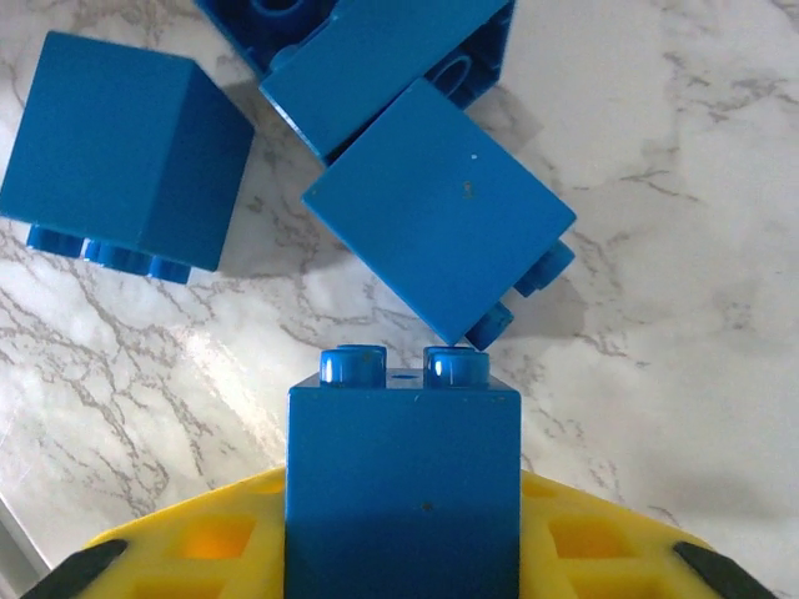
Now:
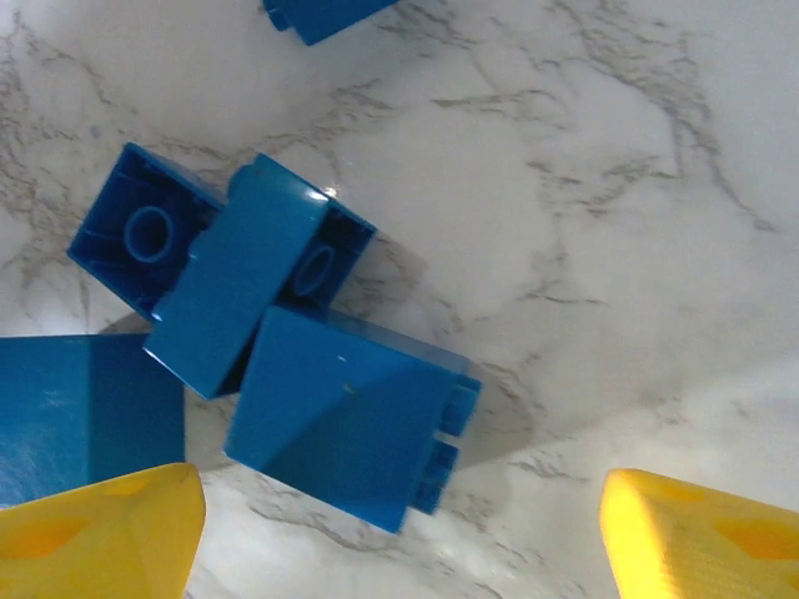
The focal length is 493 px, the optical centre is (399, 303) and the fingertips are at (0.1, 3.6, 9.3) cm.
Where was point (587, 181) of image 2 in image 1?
[716, 86]
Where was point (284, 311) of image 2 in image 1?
[432, 87]
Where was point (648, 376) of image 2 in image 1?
[727, 279]
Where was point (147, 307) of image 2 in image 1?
[258, 58]
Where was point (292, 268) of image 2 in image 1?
[442, 58]
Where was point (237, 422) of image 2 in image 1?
[330, 174]
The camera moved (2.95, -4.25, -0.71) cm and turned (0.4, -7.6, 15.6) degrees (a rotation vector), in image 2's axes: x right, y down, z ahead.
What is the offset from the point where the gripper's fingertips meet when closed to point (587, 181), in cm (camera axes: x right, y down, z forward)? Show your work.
Match in image 1: (716, 86)
Lens distortion: small
With the camera's turn undone = (716, 86) rotated by (-0.4, 7.6, -15.6) degrees = (736, -23)
Shift in y = -23 - 181 = -204 px
Pixels from centre = -23 - 303 = -326 px
Depth = (focal length * move down - pixels from centre * move ahead) / shift = (493 * (-4.25) - (-326) * (-0.71)) / (-204) = (-2095.25 - 231.46) / (-204) = -2326.71 / (-204) = 11.4 cm
Right of the camera = (x - centre x) * depth / focal length = (587 - 399) * 11.4 / 493 = 4.3 cm
Down from the camera = (y - centre y) * depth / focal length = (181 - 303) * 11.4 / 493 = -2.8 cm
From the fingertips = (right, down, depth) - fingertips = (4.3, -2.8, 11.4) - (0.1, 3.6, 9.3) = (4.2, -6.4, 2.1) cm
Between the fingers? no
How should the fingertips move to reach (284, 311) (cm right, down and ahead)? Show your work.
Match in image 1: (432, 87)
Lens distortion: small
With the camera's turn undone = (432, 87) rotated by (-0.4, 7.6, -15.6) degrees = (438, 79)
Shift in y = 79 - 311 = -232 px
Pixels from centre = 79 - 303 = -224 px
Depth = (focal length * move down - pixels from centre * move ahead) / shift = (493 * (-4.25) - (-224) * (-0.71)) / (-232) = (-2095.25 - 159.04) / (-232) = -2254.29 / (-232) = 9.7 cm
Right of the camera = (x - centre x) * depth / focal length = (284 - 399) * 9.7 / 493 = -2.3 cm
Down from the camera = (y - centre y) * depth / focal length = (311 - 303) * 9.7 / 493 = 0.2 cm
From the fingertips = (right, down, depth) - fingertips = (-2.3, 0.2, 9.7) - (0.1, 3.6, 9.3) = (-2.4, -3.4, 0.4) cm
Between the fingers? no
